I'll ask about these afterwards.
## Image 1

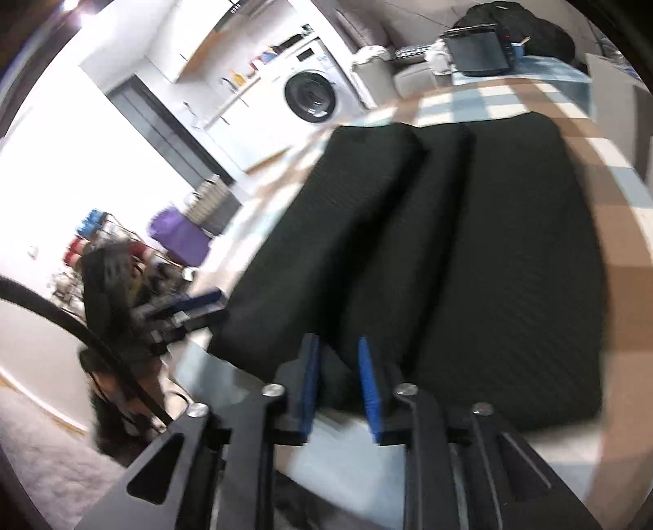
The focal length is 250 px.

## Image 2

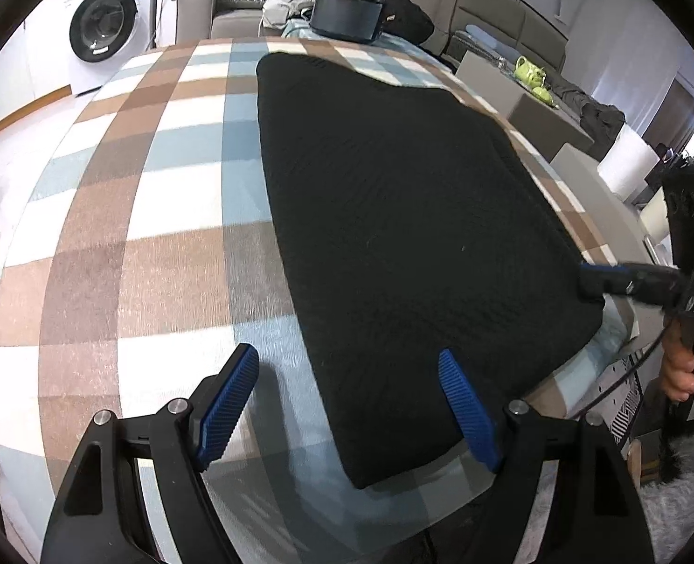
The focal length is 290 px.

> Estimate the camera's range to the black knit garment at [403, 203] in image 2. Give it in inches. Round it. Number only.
7
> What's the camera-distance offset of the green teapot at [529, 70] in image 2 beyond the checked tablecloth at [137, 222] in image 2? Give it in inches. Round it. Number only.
23
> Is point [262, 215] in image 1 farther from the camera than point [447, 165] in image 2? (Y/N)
Y
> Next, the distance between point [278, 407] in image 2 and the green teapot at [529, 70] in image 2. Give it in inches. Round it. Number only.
53
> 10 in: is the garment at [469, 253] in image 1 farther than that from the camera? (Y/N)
N
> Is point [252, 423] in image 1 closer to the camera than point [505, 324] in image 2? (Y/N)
Y
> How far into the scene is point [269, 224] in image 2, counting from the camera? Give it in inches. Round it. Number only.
8
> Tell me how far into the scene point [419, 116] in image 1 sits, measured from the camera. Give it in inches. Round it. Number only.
14
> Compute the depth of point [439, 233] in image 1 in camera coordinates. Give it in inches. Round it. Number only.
7
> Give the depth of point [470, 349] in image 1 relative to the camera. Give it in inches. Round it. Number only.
5
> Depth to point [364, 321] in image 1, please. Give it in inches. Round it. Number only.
7
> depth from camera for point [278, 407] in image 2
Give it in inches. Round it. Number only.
5
